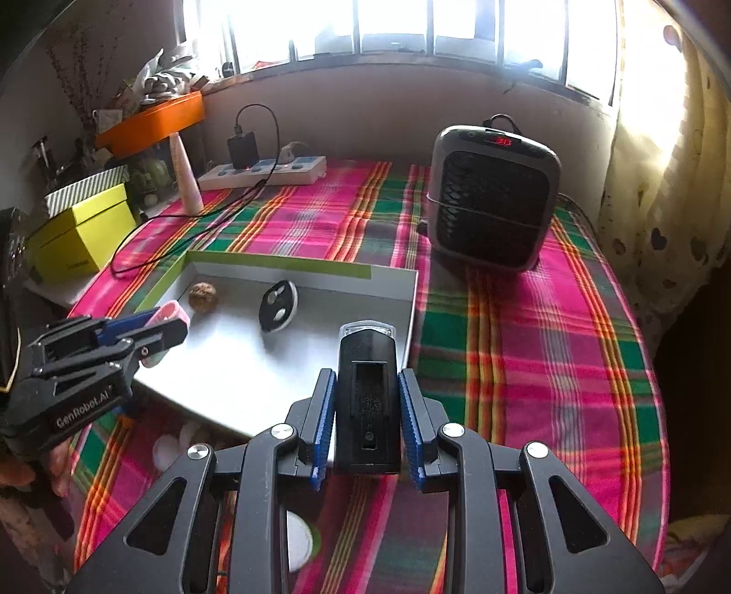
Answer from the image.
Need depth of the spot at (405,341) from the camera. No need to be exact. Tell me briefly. About 0.21 m from the camera.
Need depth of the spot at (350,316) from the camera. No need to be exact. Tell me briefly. About 0.23 m from the camera.
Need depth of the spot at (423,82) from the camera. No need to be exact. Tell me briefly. About 0.40 m from the camera.
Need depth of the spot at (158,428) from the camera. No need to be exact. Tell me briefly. About 0.16 m from the camera.
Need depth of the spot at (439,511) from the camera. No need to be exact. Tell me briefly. About 0.13 m from the camera.
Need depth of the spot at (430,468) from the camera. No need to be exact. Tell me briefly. About 0.07 m from the camera.
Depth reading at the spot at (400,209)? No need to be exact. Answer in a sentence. It's 0.35 m away.
